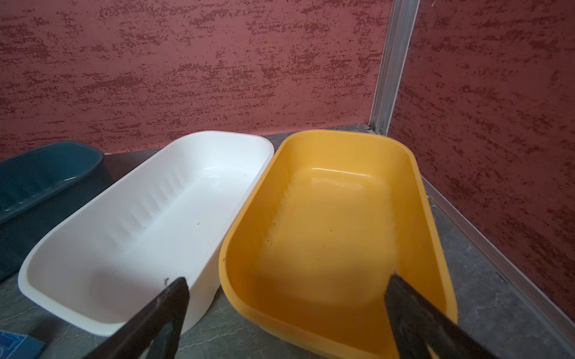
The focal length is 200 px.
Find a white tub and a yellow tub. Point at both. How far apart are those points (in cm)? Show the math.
White tub: at (144, 236), depth ≈ 25.5 cm
Yellow tub: at (334, 225), depth ≈ 24.5 cm
Difference in the image plane ≈ 23.7 cm
Depth difference = 25.5 − 24.5 = 1.0 cm
Total distance = √(difference in the image plane² + depth difference²) = √(23.7² + 1.0²) = 23.7 cm
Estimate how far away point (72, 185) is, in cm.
24.7
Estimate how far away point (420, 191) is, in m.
0.193
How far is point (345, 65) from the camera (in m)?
0.417
